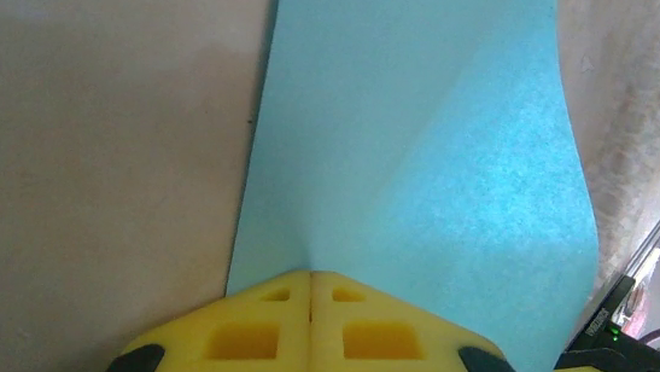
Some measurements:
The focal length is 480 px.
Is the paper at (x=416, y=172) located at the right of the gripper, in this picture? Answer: Yes.
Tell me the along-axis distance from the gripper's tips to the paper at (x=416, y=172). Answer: 2.5 cm.
